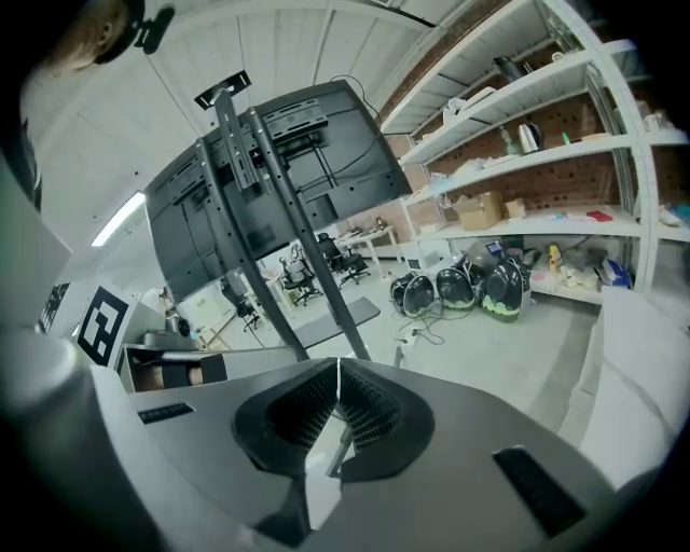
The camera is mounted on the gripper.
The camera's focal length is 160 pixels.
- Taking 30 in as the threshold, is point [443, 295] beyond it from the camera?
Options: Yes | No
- Yes
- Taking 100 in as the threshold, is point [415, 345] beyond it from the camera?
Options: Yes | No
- No
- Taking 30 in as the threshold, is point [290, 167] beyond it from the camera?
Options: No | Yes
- No
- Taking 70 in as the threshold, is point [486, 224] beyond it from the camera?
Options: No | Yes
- No
